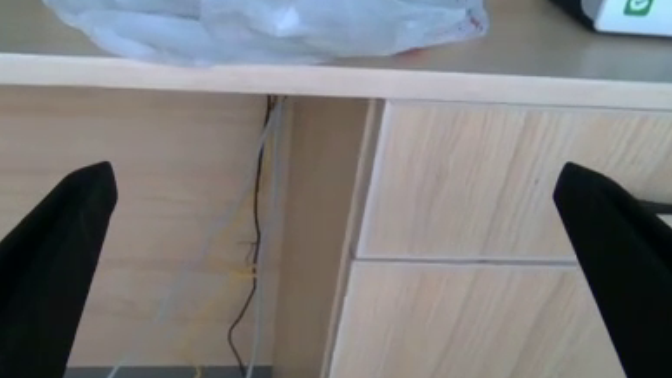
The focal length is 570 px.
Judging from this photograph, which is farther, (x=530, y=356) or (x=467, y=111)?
(x=530, y=356)

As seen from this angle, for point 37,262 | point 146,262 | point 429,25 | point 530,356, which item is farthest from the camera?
point 146,262

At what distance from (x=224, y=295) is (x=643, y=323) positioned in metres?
1.00

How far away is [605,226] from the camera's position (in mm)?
114

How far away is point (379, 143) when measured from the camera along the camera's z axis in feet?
1.16

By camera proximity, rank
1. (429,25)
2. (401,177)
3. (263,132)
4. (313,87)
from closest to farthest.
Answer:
1. (429,25)
2. (313,87)
3. (401,177)
4. (263,132)

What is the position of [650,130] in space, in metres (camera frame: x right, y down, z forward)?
(0.191, -0.035, 0.360)

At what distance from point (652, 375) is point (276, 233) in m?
0.87

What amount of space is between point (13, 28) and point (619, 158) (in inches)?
14.98

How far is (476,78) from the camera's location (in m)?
0.33

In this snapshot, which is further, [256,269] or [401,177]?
[256,269]

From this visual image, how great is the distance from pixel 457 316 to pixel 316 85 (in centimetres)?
23.1

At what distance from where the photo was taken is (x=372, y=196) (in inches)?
14.84

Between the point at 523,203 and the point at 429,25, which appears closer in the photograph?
the point at 429,25

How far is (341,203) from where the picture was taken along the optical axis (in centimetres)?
43.4

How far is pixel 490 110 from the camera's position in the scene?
344 millimetres

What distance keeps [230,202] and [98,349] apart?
1.559 feet

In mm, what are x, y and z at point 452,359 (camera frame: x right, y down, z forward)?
(96, 146, 483)

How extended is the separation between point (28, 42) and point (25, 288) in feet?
0.90

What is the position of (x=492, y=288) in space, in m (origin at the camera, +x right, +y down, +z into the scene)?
(0.114, 0.075, 0.429)

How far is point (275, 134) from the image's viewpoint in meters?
0.84

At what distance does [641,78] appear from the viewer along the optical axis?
1.136 ft

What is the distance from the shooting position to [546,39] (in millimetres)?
385
